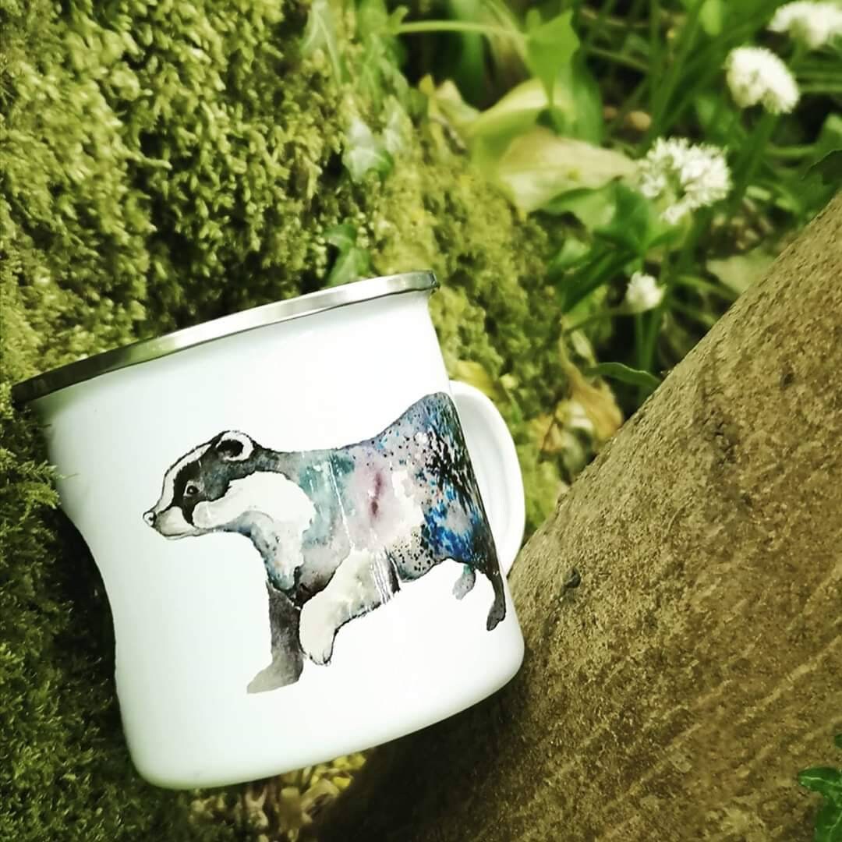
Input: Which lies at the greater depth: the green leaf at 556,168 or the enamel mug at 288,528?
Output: the green leaf
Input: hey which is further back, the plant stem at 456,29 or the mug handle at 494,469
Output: the plant stem
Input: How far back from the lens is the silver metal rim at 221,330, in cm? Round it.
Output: 26 centimeters
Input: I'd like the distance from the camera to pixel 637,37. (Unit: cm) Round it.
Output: 46 centimeters
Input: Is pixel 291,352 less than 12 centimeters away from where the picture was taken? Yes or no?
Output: no
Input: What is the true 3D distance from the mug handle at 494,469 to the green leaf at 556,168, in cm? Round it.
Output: 14 centimeters
